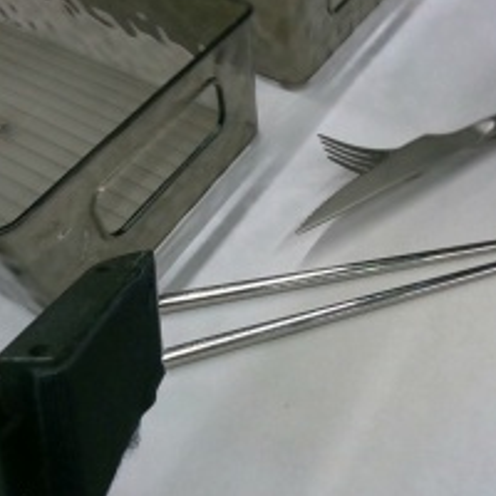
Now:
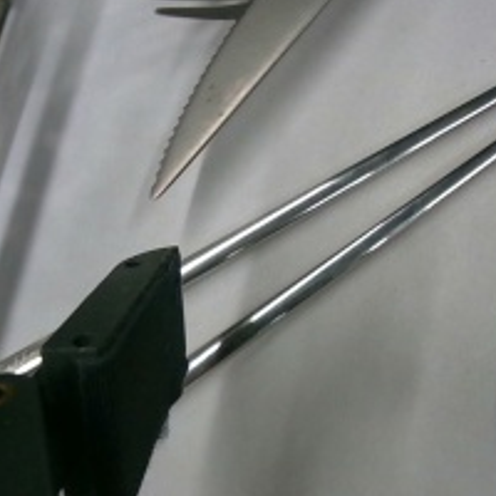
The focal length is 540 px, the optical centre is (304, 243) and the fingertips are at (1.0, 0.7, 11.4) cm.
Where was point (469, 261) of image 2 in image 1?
[449, 322]
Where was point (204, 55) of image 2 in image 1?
[336, 189]
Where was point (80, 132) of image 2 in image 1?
[262, 205]
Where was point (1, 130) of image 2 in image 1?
[224, 193]
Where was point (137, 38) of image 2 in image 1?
[306, 173]
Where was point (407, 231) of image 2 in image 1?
[412, 298]
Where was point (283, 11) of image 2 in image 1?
[386, 175]
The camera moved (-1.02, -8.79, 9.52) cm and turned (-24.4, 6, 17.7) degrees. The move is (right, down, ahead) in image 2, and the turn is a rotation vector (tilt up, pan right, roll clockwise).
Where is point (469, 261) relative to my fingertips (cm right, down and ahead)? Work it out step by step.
In image 1: (449, 322)
Lens distortion: small
Corrected for the turn = (449, 322) rotated by (24.4, -6, -17.7) degrees = (376, 51)
Disparity in y = 51 - 261 = -210 px
Pixels from centre = 51 - 243 = -192 px
Depth = (focal length * move down - pixels from centre * move ahead) / disparity = (540 * (-8.79) - (-192) * 9.52) / (-210) = (-4746.6 - (-1827.84)) / (-210) = -2918.76 / (-210) = 13.9 cm
Right of the camera = (x - centre x) * depth / focal length = (469 - 304) * 13.9 / 540 = 4.2 cm
Down from the camera = (y - centre y) * depth / focal length = (261 - 243) * 13.9 / 540 = 0.5 cm
Offset = (right, down, depth) - fingertips = (4.2, 0.5, 13.9) - (1.0, 0.7, 11.4) = (3.2, -0.2, 2.5) cm
Between the fingers? no
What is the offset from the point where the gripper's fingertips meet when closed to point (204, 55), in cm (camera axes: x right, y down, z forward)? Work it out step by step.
In image 1: (336, 189)
Lens distortion: small
Corrected for the turn = (336, 189) rotated by (24.4, -6, -17.7) degrees = (220, -66)
Disparity in y = -66 - 55 = -121 px
Pixels from centre = -66 - 243 = -309 px
Depth = (focal length * move down - pixels from centre * move ahead) / disparity = (540 * (-8.79) - (-309) * 9.52) / (-121) = (-4746.6 - (-2941.68)) / (-121) = -1804.92 / (-121) = 14.9 cm
Right of the camera = (x - centre x) * depth / focal length = (204 - 304) * 14.9 / 540 = -2.8 cm
Down from the camera = (y - centre y) * depth / focal length = (55 - 243) * 14.9 / 540 = -5.2 cm
Offset = (right, down, depth) - fingertips = (-2.8, -5.2, 14.9) - (1.0, 0.7, 11.4) = (-3.8, -5.9, 3.5) cm
Between the fingers? no
